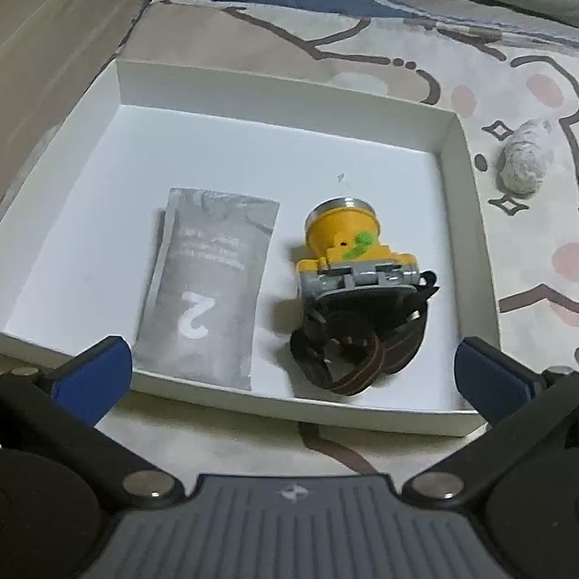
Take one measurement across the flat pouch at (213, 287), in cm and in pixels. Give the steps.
Actual size: about 6.9 cm
Edges: (151, 277), (258, 295)
Size in the image = sqrt((258 - 151)^2 + (295 - 277)^2) = 109 px
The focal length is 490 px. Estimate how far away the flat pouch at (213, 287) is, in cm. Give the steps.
Depth = focal length * actual size / size in the image = 490 * 6.9 / 109 = 31.0 cm
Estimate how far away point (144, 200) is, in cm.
35.3
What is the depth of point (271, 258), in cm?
33.9
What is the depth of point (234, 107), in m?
0.40
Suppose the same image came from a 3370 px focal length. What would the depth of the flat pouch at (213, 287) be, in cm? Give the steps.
Depth = focal length * actual size / size in the image = 3370 * 6.9 / 109 = 213.3 cm
